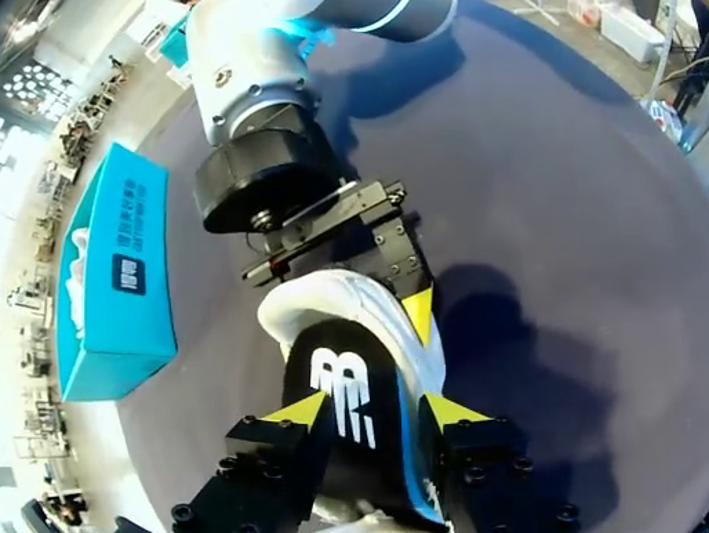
**Question:** Does point (482, 309) or the black insole at (351, 416) sit farther from the camera?
**Answer:** point (482, 309)

**Question:** Check whether the distance from the camera to point (197, 145) is below 700 mm. (Y/N)
**Answer:** Y

**Question:** Which sits further from the lens, point (377, 337) or point (486, 362)?
**Answer:** point (486, 362)

**Question:** I'm wondering how far point (374, 37) is from the black insole at (351, 416). Measure in millimetres. No need to be exact.
**Answer:** about 459 mm

**Question:** From this vantage point, how far off is point (541, 213)? Measure in millimetres. No need to be exact.
**Answer:** about 198 mm

**Question:** If I'm looking through this camera, how far away is point (548, 490)? Measure in millimetres. No need to be exact.
**Answer:** about 139 mm

**Question:** What depth would a depth sensor at the camera report for point (374, 37)? Measure in millimetres. No need to be exact.
**Answer:** about 333 mm

